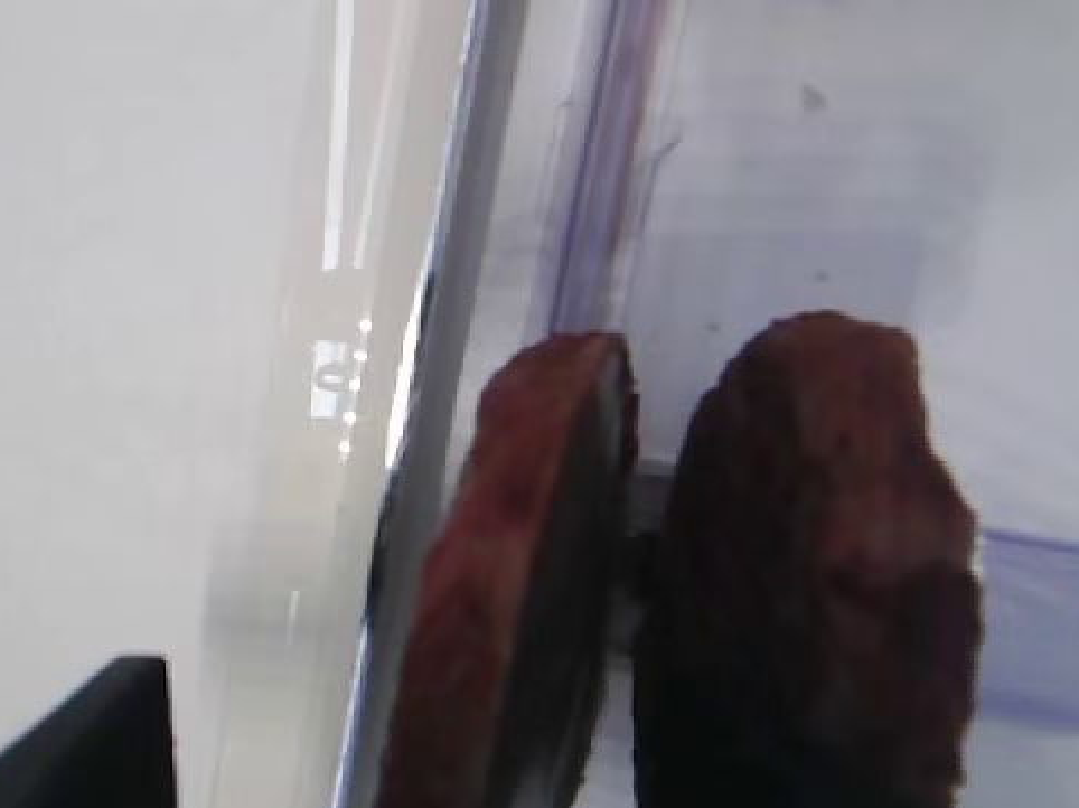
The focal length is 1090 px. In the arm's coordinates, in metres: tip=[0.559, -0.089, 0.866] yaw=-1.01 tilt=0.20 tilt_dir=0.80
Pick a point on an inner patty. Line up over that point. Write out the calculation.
Inner patty: pixel (491, 670)
Going straight down, the gripper lands at: (412, 726)
Offset right in the picture ≈ 0.009 m
Offset up in the picture ≈ 0.010 m
Picture right, in the arm's axes = (cos(yaw), sin(yaw)) = (cos(-1.01), sin(-1.01)) = (0.532, -0.847)
Picture up, in the arm's axes = (-sin(yaw), cos(yaw)) = (0.847, 0.532)
Move = offset right · picture right + offset up · picture up = 0.009 · (0.532, -0.847) + 0.010 · (0.847, 0.532) = (0.013, -0.002) m
Goal = tip + move = (0.559, -0.089) + (0.013, -0.002) = (0.572, -0.091) m
Length of the move = √(0.013² + (-0.002)²) = 0.013 m
Lined up before the move (within 0.02 m)? 0.013 < 0.02, so yes
